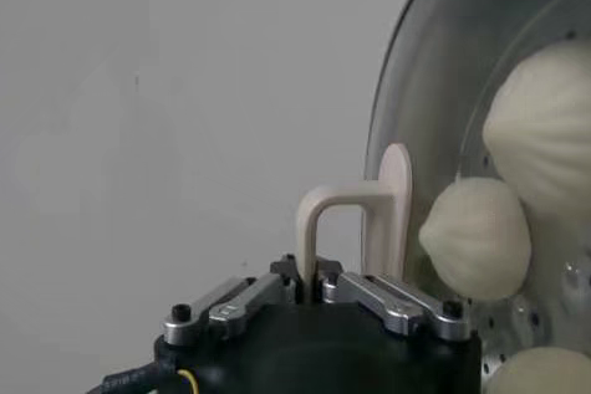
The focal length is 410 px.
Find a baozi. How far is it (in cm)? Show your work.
Position in the image: (473, 233)
Endpoints: (449, 186), (510, 294)
Apparent size = sqrt((510 - 449)^2 + (294 - 186)^2) = 124 px
Actual size: about 7.3 cm
Depth = focal length * actual size / apparent size = 410 * 7.3 / 124 = 24.1 cm
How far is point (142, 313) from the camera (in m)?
0.520
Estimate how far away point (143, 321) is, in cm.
52.1
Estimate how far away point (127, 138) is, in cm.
50.3
